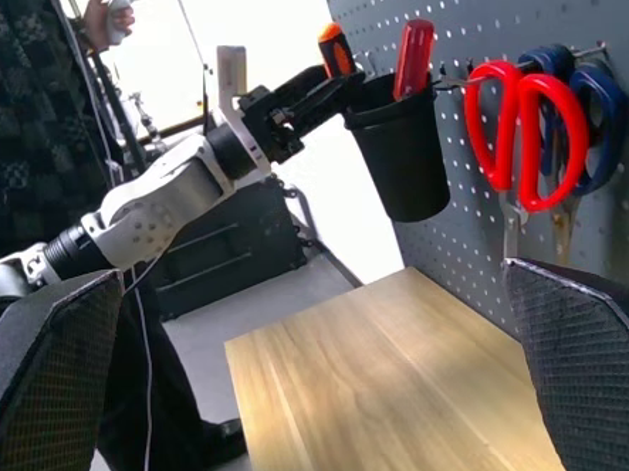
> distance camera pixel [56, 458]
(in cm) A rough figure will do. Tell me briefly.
From where the picture was taken, pixel [56, 458] is about 7 centimetres away.
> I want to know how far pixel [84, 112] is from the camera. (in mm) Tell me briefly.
From the viewpoint of this photo, pixel [84, 112] is 911 millimetres away.
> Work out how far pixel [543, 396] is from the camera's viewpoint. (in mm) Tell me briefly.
The depth of pixel [543, 396] is 94 millimetres.
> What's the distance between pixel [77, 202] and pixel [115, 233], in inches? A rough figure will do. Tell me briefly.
distance from pixel [77, 202] to pixel [115, 233] is roughly 20 inches
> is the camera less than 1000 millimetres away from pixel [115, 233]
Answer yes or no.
Yes
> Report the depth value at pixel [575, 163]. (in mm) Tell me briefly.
The estimated depth of pixel [575, 163] from the camera is 324 millimetres.
